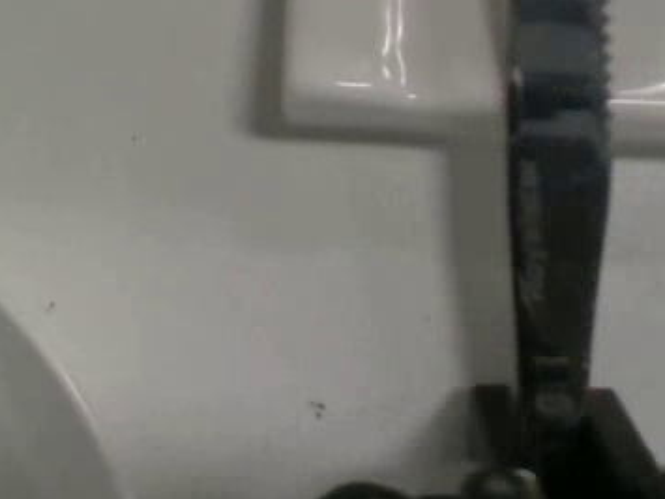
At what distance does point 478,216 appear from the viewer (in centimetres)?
20.0

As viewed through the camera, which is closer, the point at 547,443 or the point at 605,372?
the point at 547,443

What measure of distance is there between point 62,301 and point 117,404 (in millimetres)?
20

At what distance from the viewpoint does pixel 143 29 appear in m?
0.198

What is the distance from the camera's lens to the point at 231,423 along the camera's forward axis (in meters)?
0.195

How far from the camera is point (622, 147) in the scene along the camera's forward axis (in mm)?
202

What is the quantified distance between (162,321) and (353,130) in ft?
0.154

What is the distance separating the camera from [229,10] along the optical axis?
199 mm

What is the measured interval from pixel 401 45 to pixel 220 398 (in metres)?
0.067

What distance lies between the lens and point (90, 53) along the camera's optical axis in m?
0.197

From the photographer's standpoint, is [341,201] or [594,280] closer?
[594,280]

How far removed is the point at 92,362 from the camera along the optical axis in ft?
0.636

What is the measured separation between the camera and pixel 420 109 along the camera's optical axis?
7.37 inches

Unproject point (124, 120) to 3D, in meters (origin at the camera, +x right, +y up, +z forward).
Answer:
(-0.036, 0.022, 0.197)

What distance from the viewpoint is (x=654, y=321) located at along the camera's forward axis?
20.1 centimetres

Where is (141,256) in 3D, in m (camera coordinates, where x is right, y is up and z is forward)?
(-0.033, -0.001, 0.196)

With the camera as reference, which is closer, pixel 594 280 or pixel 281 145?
pixel 594 280

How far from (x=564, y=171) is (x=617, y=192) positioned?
32mm

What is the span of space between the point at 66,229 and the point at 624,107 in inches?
3.80

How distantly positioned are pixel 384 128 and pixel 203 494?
0.229 ft

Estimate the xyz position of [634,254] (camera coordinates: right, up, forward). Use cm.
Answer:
(5.4, -0.1, 20.1)
